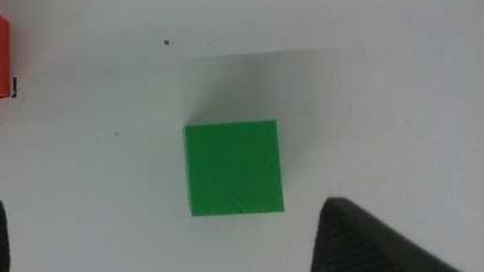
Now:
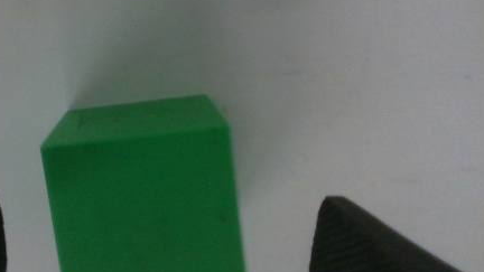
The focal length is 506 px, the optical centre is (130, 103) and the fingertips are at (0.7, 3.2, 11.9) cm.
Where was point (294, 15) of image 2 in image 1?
[310, 82]
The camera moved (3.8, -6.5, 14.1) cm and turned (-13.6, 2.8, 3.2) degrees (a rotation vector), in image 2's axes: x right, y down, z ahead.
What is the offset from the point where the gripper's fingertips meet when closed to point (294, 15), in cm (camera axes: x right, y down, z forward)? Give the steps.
In image 1: (310, 82)
Lens distortion: small
With the camera's turn undone = (310, 82) rotated by (13.6, -2.8, -3.2) degrees = (284, -50)
Parallax in y = -50 - 15 = -65 px
Pixels from centre = -50 - 103 = -153 px
Depth = (focal length × move down - pixels from centre × move ahead) / parallax = (506 × (-6.5) - (-153) × 14.1) / (-65) = (-3289 - (-2157.3)) / (-65) = -1131.7 / (-65) = 17.4 cm
Right of the camera = (x - centre x) × depth / focal length = (294 - 130) × 17.4 / 506 = 5.6 cm
Down from the camera = (y - centre y) × depth / focal length = (15 - 103) × 17.4 / 506 = -3.0 cm
From the fingertips = (right, down, depth) - fingertips = (5.6, -3.0, 17.4) - (0.7, 3.2, 11.9) = (4.9, -6.2, 5.5) cm
Between the fingers? no
